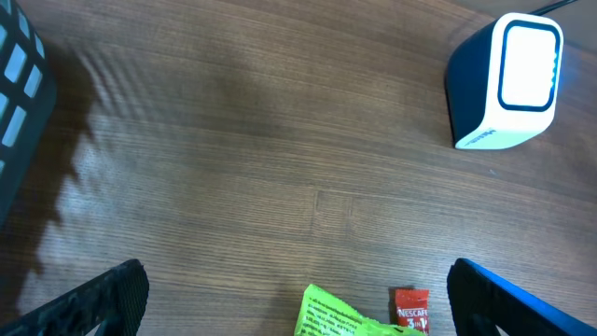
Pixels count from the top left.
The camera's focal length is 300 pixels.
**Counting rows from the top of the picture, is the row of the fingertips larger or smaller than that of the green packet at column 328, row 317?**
The row number is smaller for the fingertips.

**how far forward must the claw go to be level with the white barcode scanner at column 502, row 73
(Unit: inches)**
9.1 in forward.

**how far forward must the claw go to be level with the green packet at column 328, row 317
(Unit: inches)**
3.8 in forward.

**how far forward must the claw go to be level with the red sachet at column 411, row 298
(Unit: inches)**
5.3 in forward.

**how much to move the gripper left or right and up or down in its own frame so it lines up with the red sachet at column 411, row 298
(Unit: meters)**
It's 0.108 m to the right and 0.167 m down in the gripper's frame.

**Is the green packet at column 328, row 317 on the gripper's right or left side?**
My answer: right.

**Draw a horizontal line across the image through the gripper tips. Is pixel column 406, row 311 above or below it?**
In the image, pixel column 406, row 311 is below the gripper tips.

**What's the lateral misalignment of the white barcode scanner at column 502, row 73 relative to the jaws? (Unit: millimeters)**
Should be 197 mm to the right.

